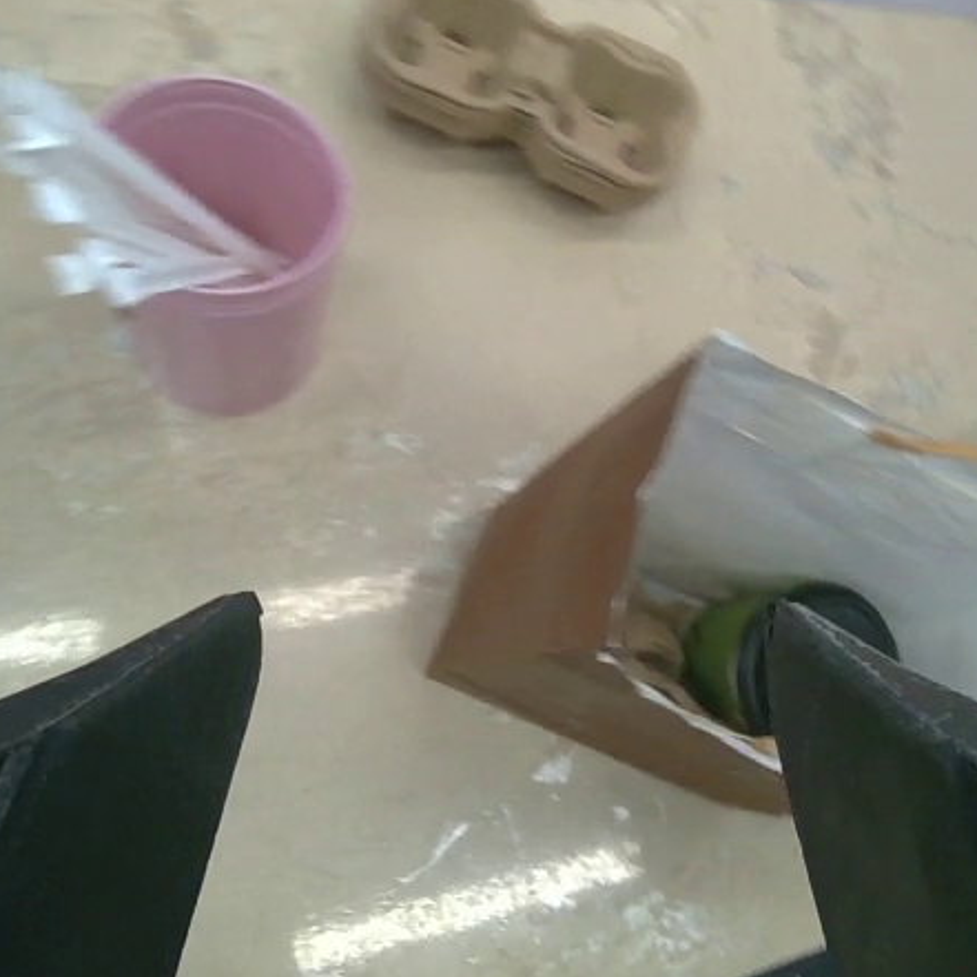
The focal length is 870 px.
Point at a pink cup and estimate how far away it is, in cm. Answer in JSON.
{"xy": [229, 348], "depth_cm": 39.7}
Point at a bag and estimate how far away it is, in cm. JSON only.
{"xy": [736, 475], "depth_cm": 37.0}
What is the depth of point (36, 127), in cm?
29.1
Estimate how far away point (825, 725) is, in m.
0.115
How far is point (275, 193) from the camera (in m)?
0.443
